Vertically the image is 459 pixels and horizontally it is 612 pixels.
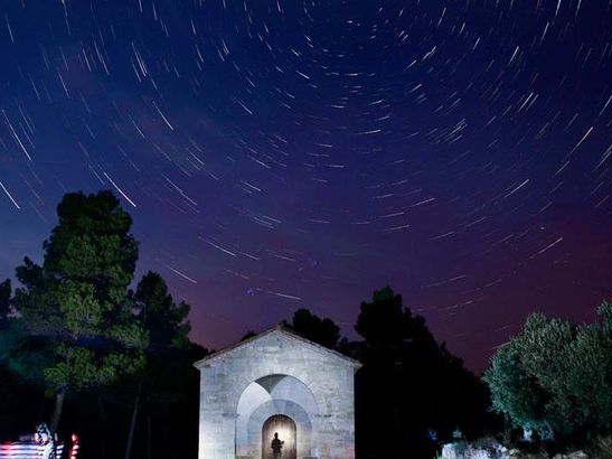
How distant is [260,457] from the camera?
2684cm

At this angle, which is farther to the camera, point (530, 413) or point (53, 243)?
point (53, 243)

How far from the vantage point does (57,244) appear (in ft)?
90.2

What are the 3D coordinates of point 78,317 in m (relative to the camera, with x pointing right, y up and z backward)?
(-9.43, -3.64, -26.11)

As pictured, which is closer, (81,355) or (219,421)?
(219,421)

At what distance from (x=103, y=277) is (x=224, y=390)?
9130mm

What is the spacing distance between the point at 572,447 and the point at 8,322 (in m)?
29.2

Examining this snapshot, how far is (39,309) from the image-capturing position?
88.5 ft

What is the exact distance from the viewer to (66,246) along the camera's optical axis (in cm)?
2723

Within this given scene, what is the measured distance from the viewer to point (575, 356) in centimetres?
1529

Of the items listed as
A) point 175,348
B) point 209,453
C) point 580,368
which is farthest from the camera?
point 175,348

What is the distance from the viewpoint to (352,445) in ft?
72.2

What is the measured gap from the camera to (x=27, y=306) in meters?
27.4

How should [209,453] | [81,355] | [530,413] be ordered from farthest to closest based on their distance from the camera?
[81,355] > [209,453] > [530,413]

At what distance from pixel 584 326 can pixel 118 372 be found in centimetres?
1890

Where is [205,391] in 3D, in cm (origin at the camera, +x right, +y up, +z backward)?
(-353, -565, -2223)

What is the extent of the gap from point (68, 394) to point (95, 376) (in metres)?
5.87

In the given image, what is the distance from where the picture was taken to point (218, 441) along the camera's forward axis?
21.7 m

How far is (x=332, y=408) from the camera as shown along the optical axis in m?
22.2

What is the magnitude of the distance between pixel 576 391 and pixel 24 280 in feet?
77.2

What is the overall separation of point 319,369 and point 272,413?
5.85 metres

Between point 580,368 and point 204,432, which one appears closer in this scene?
point 580,368

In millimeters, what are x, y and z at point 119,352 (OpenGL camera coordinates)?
(-8197, -5371, -27670)
